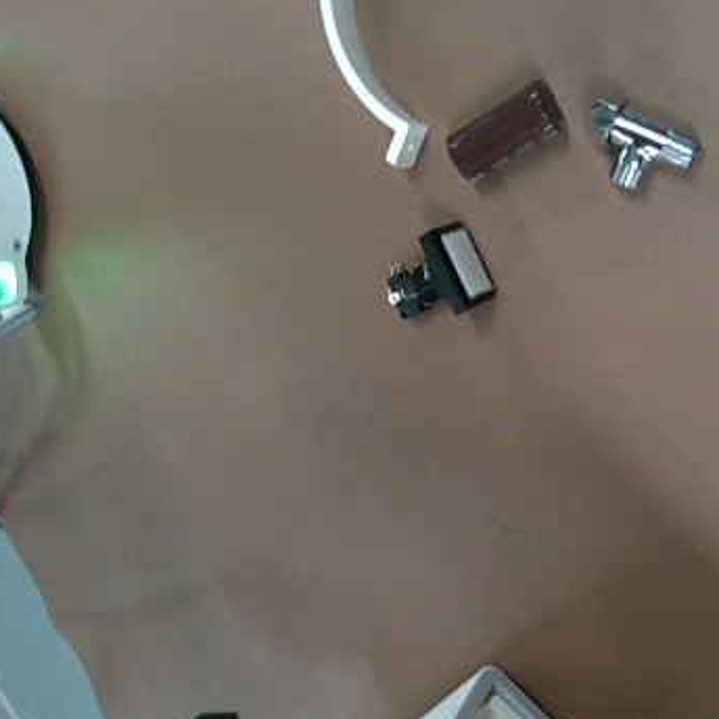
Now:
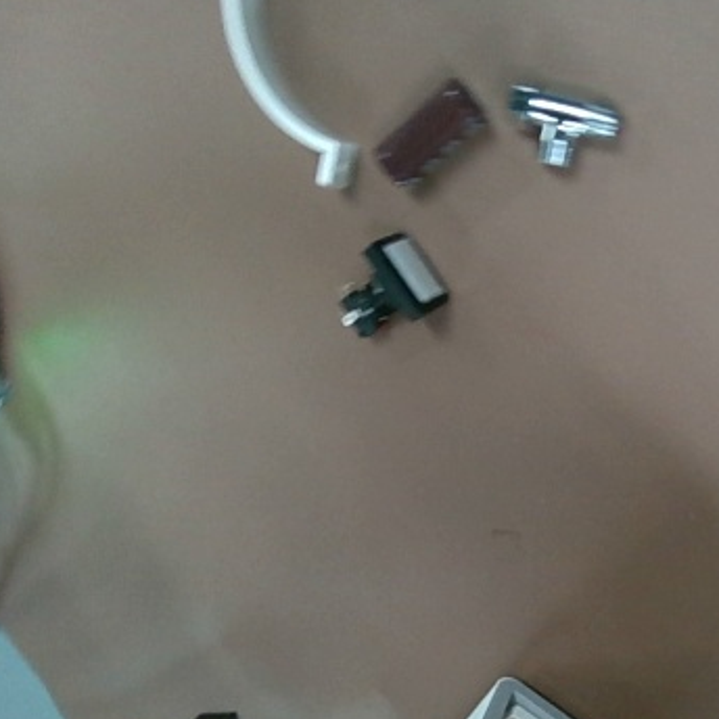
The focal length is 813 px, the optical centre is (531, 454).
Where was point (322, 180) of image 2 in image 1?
[389, 157]
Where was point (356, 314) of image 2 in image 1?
[401, 295]
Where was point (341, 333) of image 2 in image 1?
[384, 310]
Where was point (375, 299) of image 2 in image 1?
[423, 284]
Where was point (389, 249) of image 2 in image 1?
[446, 238]
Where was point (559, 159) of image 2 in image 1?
[630, 182]
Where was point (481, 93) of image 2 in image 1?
[564, 99]
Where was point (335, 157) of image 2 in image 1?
[405, 136]
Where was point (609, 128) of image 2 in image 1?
[684, 159]
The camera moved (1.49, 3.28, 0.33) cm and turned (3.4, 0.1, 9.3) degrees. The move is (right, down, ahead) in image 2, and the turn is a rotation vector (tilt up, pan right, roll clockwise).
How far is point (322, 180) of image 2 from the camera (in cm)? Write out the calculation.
Same point in image 1: (389, 157)
Lens distortion: small
With the camera's turn undone = (389, 157) rotated by (-3.4, -0.1, -9.3) degrees = (349, 237)
Parallax in y = 237 − 180 = 57 px
Pixels from centre = 237 − 454 = -217 px
Depth = (focal length × move down − pixels from centre × move ahead) ÷ parallax = (813 × 3.28 − (-217) × 0.33) ÷ 57 = (2666.64 − (-71.61)) ÷ 57 = 2738.25 ÷ 57 = 48.0 cm
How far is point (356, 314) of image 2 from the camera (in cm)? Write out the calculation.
Same point in image 1: (401, 295)
Lens distortion: small
With the camera's turn undone = (401, 295) rotated by (-3.4, -0.1, -9.3) degrees = (381, 367)
Parallax in y = 367 − 314 = 53 px
Pixels from centre = 367 − 454 = -87 px
Depth = (focal length × move down − pixels from centre × move ahead) ÷ parallax = (813 × 3.28 − (-87) × 0.33) ÷ 53 = (2666.64 − (-28.71)) ÷ 53 = 2695.35 ÷ 53 = 50.9 cm
